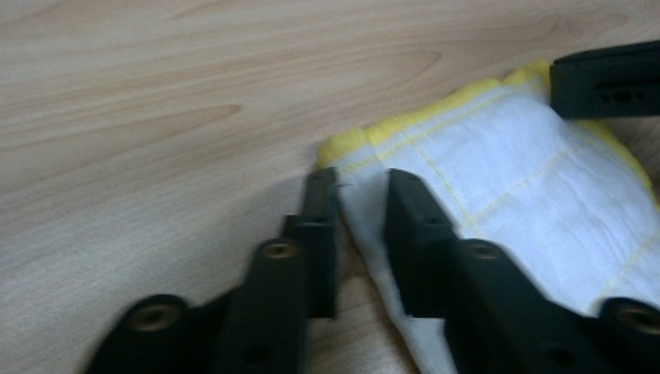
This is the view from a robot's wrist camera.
Depth of the surface at x=536, y=64 from the viewer?

16.4cm

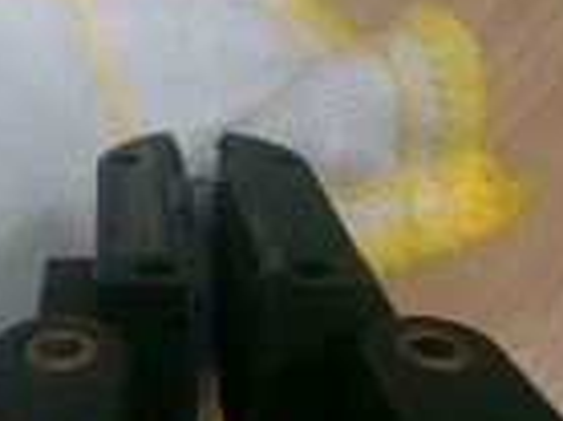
Depth of the surface at x=427, y=301 from the viewer?

13.9cm

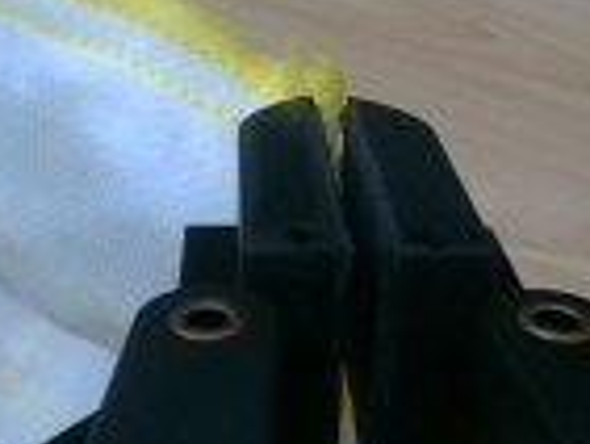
Depth of the surface at x=102, y=245 from the viewer?

11.9cm

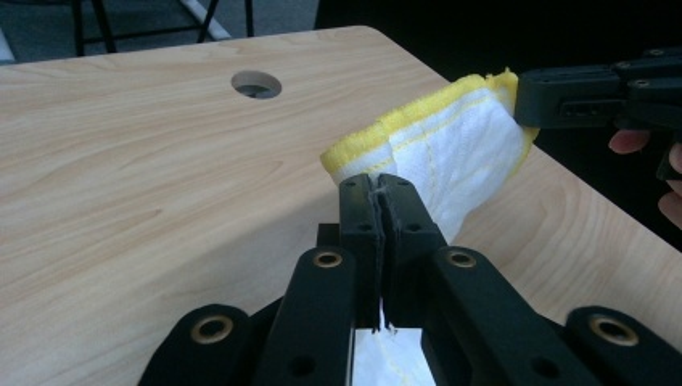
Depth of the surface at x=124, y=28 from the viewer?

141.8cm

